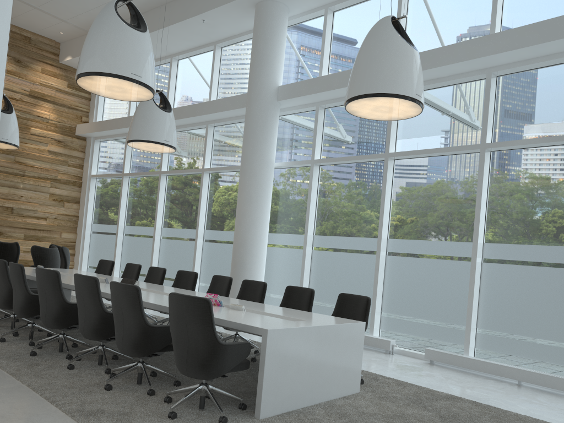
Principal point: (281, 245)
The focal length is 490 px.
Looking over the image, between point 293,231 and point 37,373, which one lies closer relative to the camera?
point 37,373

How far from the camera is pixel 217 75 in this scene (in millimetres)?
11325

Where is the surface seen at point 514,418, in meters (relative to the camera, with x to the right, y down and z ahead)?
(2.21, 1.64, 4.63)

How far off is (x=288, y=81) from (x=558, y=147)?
211 inches

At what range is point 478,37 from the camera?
22.0 feet

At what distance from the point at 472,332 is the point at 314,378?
11.2 ft

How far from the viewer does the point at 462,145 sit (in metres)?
7.32

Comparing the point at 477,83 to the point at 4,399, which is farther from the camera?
the point at 477,83

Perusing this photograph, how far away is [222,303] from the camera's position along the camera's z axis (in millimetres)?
5284

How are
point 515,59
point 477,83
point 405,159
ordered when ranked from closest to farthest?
point 515,59 < point 477,83 < point 405,159

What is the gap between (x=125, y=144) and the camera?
1319 centimetres

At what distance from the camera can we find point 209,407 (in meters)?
4.11

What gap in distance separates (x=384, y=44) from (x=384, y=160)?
304cm

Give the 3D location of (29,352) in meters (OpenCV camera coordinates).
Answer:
(-2.83, 1.20, 5.48)

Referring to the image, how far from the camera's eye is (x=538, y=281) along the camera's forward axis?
6.41 metres

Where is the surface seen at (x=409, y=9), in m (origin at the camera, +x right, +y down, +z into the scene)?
(2.13, -3.95, 8.16)

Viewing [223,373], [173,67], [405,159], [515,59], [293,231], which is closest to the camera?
[223,373]

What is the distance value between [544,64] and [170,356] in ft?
20.2

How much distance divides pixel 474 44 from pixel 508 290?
135 inches

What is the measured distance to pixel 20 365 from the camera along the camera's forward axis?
16.1 feet

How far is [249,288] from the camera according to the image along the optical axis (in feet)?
22.6

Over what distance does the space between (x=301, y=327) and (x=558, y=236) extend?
4.03m

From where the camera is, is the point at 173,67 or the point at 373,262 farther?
the point at 173,67
